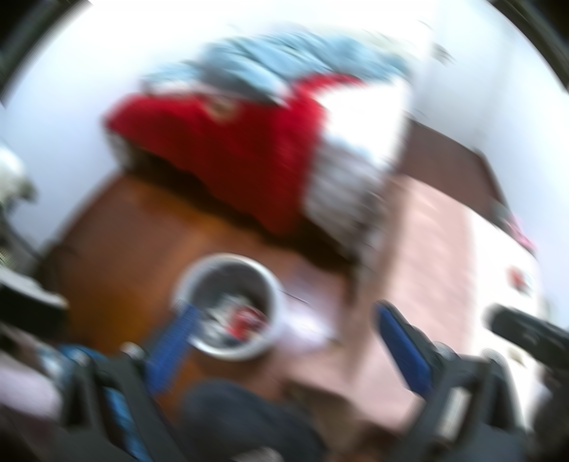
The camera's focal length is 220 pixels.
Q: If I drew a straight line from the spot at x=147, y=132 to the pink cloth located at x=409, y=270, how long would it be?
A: ~114.2 cm
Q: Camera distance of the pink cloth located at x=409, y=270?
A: ~33.1 cm
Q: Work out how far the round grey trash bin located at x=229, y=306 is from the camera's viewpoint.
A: ~56.3 cm
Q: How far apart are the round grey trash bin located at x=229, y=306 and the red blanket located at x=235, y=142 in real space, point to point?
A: ~48.4 cm
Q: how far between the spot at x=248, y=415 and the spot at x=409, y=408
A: ~21.7 cm
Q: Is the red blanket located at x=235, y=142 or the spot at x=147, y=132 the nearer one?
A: the red blanket located at x=235, y=142
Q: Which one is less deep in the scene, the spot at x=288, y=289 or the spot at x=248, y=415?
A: the spot at x=248, y=415
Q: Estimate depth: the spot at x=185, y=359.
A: ~57.6 cm
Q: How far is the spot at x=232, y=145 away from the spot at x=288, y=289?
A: ~51.3 cm
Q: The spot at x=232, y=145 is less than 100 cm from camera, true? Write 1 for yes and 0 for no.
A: 1
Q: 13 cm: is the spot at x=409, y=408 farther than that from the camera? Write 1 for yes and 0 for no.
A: 1
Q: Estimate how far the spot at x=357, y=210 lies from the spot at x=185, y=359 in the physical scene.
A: ~70.1 cm
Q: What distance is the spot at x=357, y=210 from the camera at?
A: ~57.5 cm
